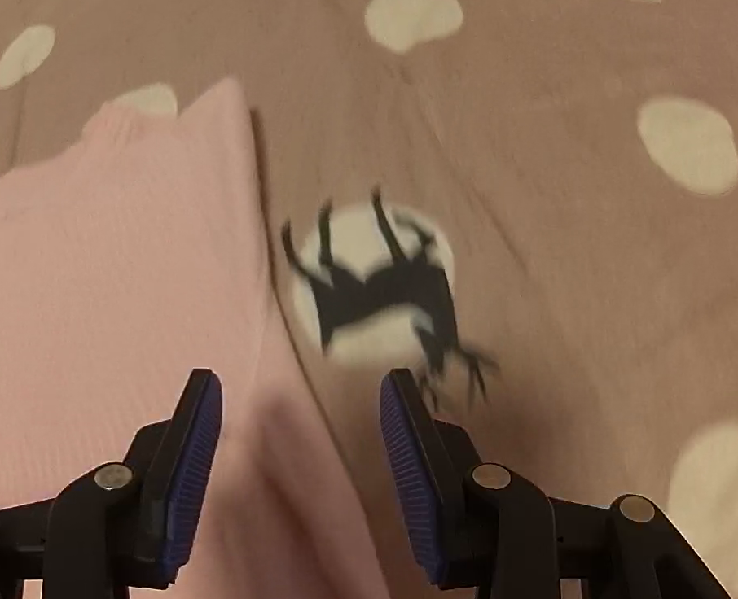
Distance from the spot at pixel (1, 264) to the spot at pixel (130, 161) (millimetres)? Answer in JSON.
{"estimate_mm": 92}
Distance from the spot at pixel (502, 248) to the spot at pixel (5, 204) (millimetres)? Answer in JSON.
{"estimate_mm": 275}
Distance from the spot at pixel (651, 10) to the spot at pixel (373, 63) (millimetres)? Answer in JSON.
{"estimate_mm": 228}
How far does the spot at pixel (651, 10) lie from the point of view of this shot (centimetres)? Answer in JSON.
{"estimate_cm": 28.9}
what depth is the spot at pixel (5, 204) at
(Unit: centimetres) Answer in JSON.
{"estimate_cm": 23.8}
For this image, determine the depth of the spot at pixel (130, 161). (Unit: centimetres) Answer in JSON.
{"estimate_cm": 23.9}
